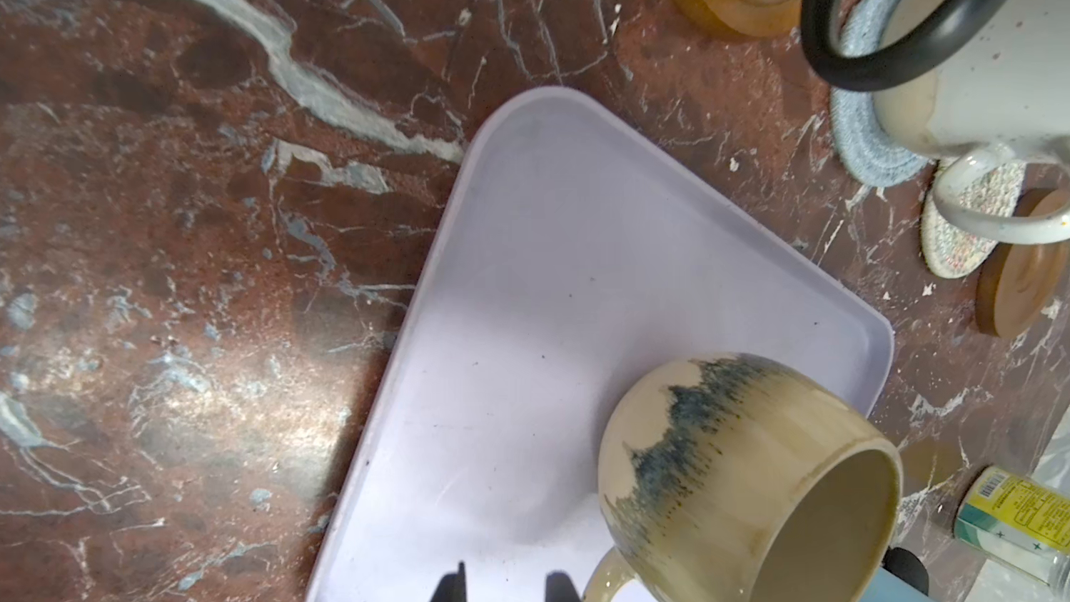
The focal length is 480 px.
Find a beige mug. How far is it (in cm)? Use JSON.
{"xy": [748, 475], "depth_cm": 15.4}
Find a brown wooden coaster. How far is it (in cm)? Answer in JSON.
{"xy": [1024, 269], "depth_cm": 36.7}
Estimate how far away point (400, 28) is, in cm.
14.8
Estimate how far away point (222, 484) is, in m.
0.161
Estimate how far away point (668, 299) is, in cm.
22.3
